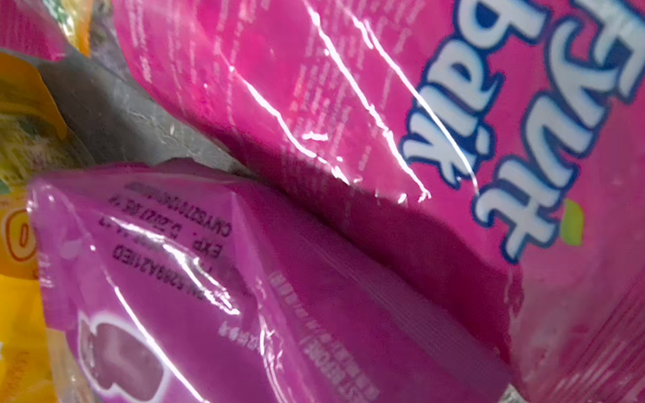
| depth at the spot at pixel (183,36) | 0.123 meters |
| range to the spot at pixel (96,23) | 0.151 meters |
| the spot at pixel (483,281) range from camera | 0.097 meters |
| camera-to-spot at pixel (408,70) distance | 0.095 meters |
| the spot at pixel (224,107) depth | 0.124 meters |
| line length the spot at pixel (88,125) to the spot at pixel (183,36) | 0.133 meters |
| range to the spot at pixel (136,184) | 0.117 meters |
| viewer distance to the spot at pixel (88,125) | 0.228 meters |
